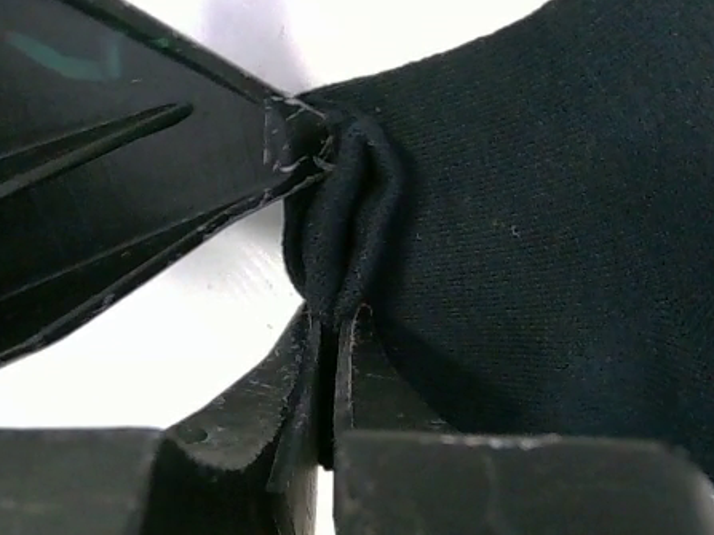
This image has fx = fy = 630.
What depth does the camera see the surface at (64, 283) at? 3.8in
What's nearer the camera in this picture, the surface at (385, 238) or the surface at (128, 85)? the surface at (128, 85)
Let me know the depth of the surface at (631, 154). 4.4in
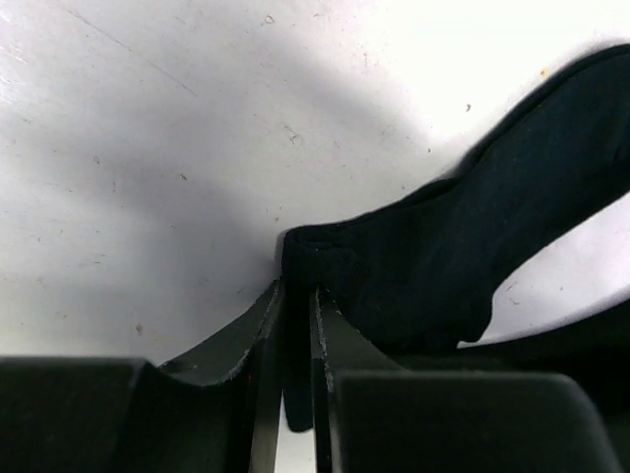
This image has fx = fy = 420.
What depth does the camera see the surface at (116, 207) at? 4.4in
What's nearer the camera in this picture, the surface at (265, 119) or the surface at (146, 49)? the surface at (146, 49)
Let me know the depth of the surface at (444, 332). 8.1in
